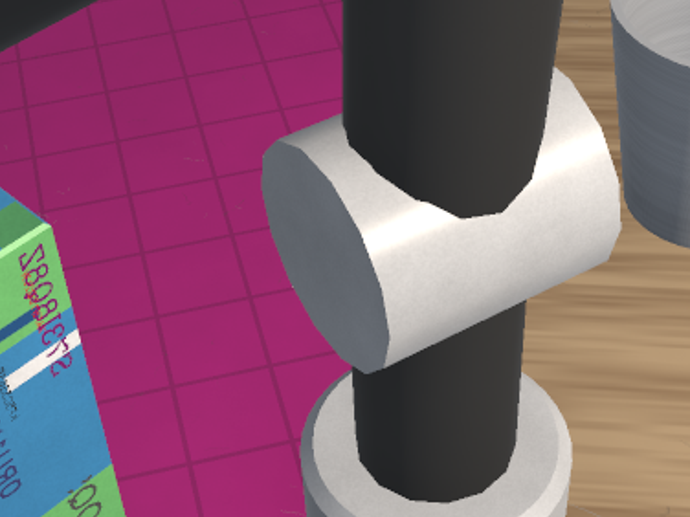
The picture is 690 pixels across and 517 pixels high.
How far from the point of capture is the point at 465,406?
37.2cm

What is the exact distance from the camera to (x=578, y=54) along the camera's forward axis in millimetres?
605

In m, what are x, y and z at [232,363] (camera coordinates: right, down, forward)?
(-0.039, 0.036, 0.488)

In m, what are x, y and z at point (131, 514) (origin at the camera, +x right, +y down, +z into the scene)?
(-0.067, 0.080, 0.444)

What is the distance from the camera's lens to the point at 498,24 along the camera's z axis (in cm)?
28.3

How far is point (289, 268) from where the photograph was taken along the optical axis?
14.44 inches

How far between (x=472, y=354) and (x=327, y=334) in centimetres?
3.7

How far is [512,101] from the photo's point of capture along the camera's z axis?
0.987 ft

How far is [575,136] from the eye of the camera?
33.3 cm

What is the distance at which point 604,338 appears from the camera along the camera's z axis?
489mm

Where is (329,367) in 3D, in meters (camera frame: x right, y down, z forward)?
(-0.005, 0.037, 0.485)

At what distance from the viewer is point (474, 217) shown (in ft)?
1.062

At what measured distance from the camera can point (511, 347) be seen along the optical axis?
1.209ft
